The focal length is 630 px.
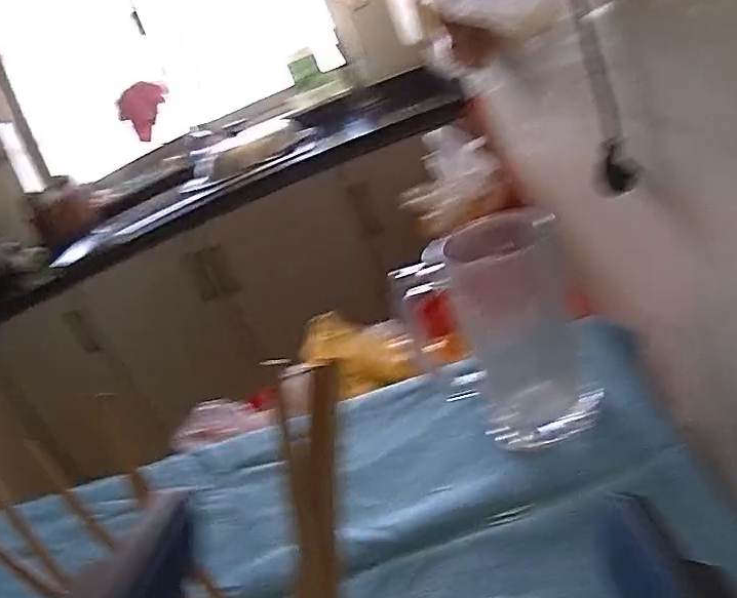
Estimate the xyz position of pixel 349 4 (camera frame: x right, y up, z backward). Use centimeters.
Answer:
(-6.1, 85.0, -167.9)

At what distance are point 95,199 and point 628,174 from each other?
1.72 metres

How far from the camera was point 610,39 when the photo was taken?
50.6 cm

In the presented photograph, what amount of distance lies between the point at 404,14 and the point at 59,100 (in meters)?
1.19

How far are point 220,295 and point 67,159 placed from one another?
94.4 cm

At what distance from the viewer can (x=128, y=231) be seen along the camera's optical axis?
60.23 inches

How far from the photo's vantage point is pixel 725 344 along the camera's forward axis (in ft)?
1.65

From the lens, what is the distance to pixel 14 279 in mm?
1747

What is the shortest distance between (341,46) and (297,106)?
239 mm

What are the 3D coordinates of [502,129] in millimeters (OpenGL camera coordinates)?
(248, 320, -1137)

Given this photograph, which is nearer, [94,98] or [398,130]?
[398,130]

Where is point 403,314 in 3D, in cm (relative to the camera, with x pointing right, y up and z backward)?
(2.5, -1.1, -44.5)

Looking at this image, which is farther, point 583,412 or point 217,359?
point 217,359

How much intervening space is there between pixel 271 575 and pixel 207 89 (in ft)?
5.81

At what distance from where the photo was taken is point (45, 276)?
154.8 cm

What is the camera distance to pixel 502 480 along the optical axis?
405mm

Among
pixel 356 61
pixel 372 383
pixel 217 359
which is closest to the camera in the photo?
pixel 372 383

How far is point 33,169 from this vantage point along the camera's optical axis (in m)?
1.92

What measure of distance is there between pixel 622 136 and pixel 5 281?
1.77 metres

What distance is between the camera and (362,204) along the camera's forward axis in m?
1.43

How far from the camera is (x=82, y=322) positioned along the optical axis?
1.50 m

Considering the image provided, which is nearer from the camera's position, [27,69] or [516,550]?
[516,550]

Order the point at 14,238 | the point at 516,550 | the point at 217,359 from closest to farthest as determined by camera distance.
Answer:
1. the point at 516,550
2. the point at 217,359
3. the point at 14,238
